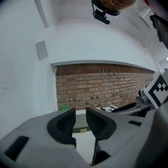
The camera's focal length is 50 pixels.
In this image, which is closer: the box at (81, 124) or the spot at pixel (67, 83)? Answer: Going with the box at (81, 124).
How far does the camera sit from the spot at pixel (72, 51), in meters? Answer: 0.599 m or so.
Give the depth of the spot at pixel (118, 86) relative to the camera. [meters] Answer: Maybe 0.787 m.
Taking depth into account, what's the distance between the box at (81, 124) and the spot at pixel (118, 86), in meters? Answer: It's about 0.838 m.
